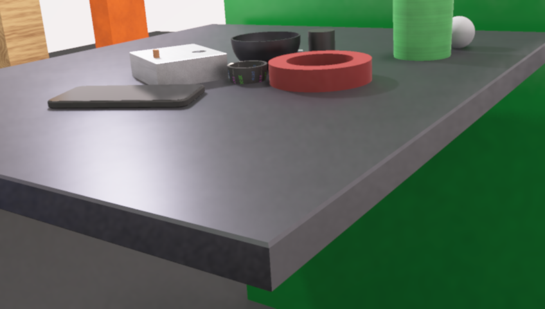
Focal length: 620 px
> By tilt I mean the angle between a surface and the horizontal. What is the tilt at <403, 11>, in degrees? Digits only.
89
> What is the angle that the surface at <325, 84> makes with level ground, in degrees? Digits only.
90
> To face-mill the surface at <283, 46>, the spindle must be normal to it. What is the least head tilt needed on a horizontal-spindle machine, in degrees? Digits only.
8
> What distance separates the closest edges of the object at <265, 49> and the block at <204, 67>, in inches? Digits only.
1.1
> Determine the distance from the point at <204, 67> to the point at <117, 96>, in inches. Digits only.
4.8
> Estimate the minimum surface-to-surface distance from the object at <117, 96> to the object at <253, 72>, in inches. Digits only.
1.7
